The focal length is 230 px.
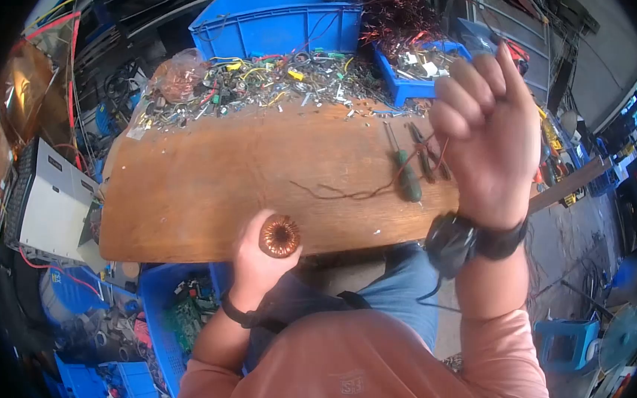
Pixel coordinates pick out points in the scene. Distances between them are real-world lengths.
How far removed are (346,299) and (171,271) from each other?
0.68 meters

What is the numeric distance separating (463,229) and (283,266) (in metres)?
0.24

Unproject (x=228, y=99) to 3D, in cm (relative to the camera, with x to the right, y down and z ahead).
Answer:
(-23.9, -26.2, 53.1)

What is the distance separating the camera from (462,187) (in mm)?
142

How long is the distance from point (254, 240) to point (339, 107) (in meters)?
0.38

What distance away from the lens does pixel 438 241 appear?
145mm

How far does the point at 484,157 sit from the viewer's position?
4.73 inches

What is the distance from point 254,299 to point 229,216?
0.18m

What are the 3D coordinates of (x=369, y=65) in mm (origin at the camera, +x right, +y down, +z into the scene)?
(141, -384, 566)

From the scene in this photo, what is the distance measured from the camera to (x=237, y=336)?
309mm

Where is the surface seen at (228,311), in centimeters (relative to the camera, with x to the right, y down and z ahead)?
(-13.5, 16.6, 29.4)

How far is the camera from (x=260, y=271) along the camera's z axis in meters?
0.29

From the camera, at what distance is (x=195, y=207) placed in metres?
0.42

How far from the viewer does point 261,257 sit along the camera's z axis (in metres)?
0.29

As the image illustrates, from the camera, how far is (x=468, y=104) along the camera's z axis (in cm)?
11.7

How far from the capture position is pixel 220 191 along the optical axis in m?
0.43
